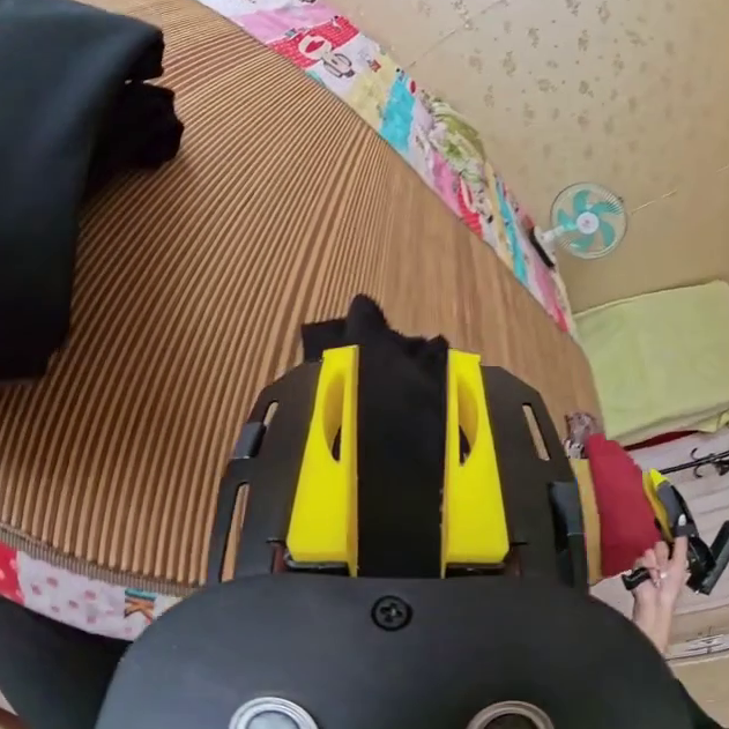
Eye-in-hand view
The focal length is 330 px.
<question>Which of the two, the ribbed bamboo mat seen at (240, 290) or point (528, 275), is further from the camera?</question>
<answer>point (528, 275)</answer>
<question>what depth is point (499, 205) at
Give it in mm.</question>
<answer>1437 mm</answer>
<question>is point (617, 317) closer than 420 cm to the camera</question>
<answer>yes</answer>
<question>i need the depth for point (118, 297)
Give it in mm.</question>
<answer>272 mm</answer>
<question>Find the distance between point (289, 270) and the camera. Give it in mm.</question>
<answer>430 mm</answer>
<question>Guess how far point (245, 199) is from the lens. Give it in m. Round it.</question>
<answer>0.42 m</answer>
